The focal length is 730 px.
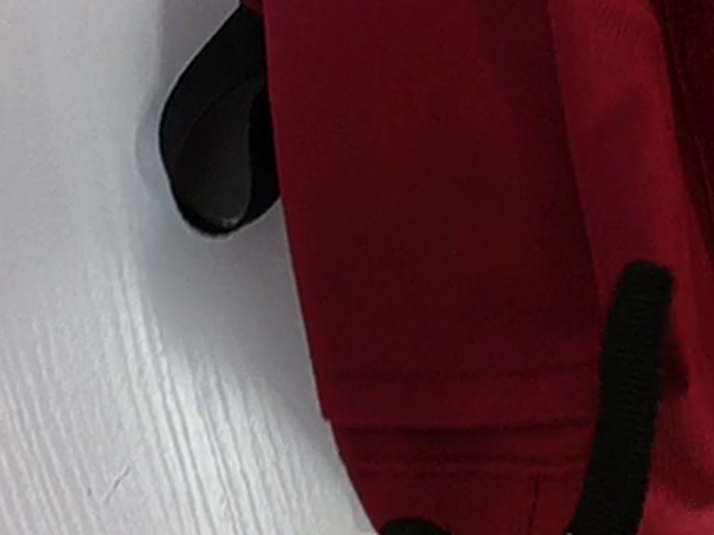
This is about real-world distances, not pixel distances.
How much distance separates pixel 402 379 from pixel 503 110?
0.185 feet

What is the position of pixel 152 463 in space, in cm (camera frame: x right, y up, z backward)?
(-6.3, -6.1, -21.6)

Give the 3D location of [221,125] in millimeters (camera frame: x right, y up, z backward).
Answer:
(-34, 35, -179)

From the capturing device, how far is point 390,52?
0.138 metres

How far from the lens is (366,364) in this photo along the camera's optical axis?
0.149 metres

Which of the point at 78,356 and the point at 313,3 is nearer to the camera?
the point at 313,3

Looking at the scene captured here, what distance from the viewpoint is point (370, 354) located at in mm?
148

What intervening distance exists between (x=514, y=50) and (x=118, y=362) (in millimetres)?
143

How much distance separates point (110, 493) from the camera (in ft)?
0.694

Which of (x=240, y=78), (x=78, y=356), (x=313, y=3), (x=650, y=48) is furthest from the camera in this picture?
(x=78, y=356)

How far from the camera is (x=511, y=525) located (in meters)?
0.132

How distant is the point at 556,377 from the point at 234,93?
103mm

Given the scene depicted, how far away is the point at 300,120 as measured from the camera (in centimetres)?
14.4

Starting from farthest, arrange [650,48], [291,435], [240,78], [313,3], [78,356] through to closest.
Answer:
[291,435]
[78,356]
[240,78]
[313,3]
[650,48]

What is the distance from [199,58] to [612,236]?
117mm

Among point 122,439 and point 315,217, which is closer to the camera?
point 315,217

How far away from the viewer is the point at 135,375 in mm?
210

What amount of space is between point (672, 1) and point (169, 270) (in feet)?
0.501

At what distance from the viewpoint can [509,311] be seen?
13.4 cm

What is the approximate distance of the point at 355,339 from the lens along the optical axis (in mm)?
149

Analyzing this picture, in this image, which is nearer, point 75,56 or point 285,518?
point 75,56

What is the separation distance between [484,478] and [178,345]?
4.41 inches

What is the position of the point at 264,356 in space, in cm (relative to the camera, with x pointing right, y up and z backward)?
(-2.9, -2.8, -22.8)
